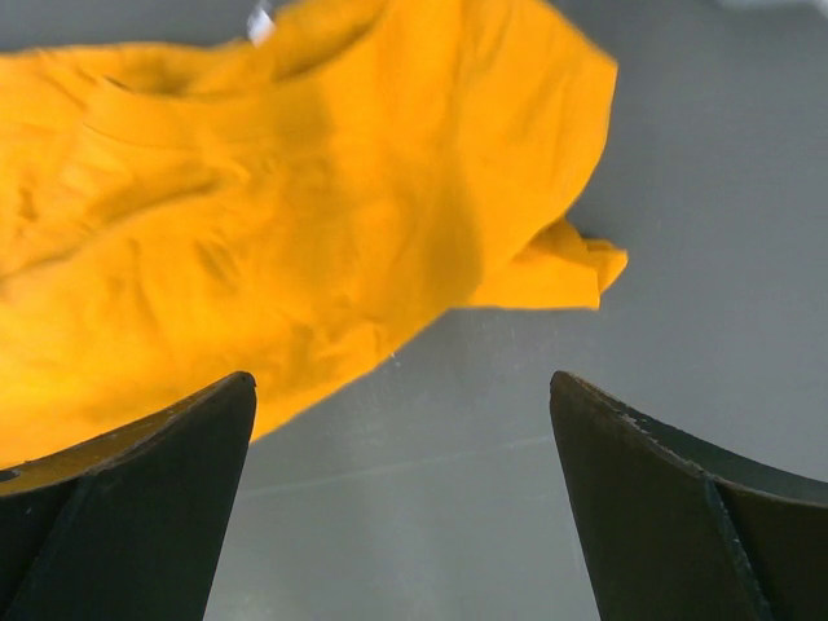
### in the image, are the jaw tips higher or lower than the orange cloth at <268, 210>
lower

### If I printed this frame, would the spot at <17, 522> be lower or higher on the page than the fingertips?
lower

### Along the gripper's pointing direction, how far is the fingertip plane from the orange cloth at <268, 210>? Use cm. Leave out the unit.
9.5

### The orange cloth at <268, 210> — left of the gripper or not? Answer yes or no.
yes

